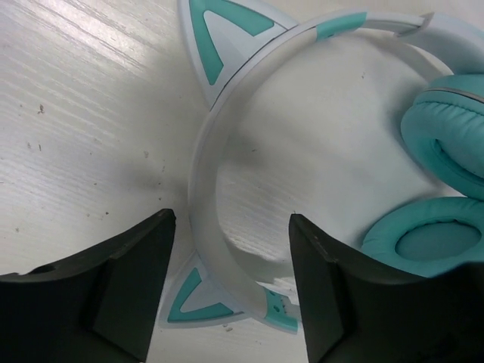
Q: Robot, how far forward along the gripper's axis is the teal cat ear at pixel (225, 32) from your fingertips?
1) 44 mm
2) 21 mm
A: 1)
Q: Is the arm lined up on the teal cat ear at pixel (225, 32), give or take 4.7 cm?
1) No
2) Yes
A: 1)
